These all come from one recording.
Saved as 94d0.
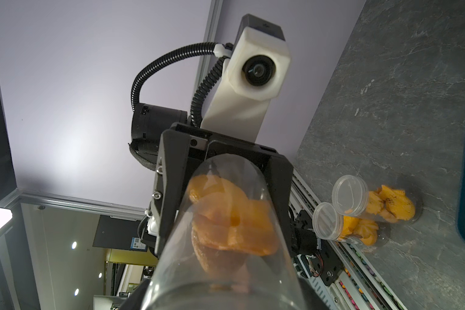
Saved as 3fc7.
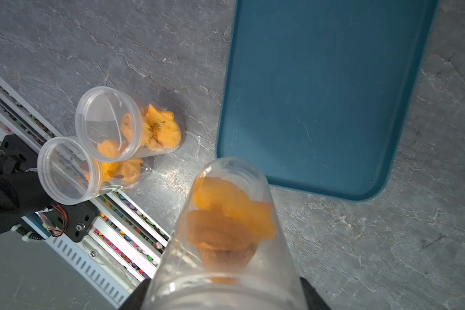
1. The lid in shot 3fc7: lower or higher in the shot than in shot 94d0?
higher
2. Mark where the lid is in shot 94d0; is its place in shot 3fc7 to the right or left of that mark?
left
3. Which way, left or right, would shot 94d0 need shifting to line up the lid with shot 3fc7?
left
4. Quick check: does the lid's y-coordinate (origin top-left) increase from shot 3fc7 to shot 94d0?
yes
